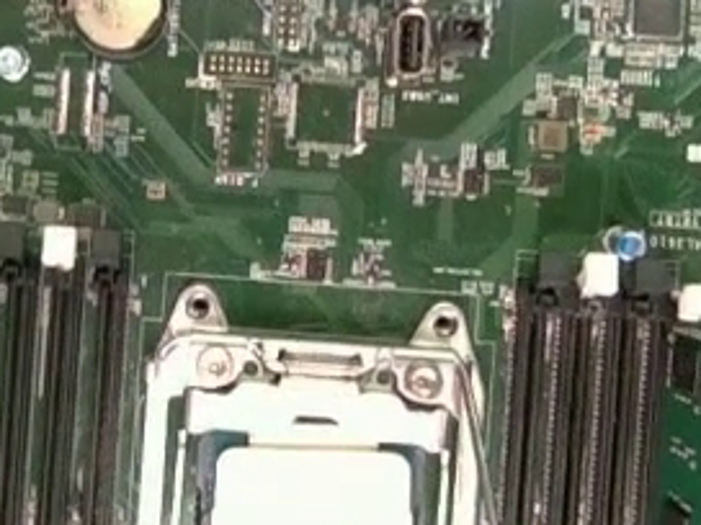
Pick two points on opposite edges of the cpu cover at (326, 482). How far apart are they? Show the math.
True size ≈ 7.7 cm
Edges: (140, 482), (483, 482)
Size in pixels = 483 - 140 = 343 px
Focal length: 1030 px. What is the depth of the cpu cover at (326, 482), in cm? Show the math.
Depth = focal length × true size / size in pixels = 1030 × 7.7 / 343 = 23.1 cm
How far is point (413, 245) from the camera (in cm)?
23.2
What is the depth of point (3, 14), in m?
0.234
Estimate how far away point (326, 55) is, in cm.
23.3
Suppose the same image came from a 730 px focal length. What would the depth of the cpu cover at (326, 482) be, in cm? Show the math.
Depth = focal length × true size / size in pixels = 730 × 7.7 / 343 = 16.4 cm
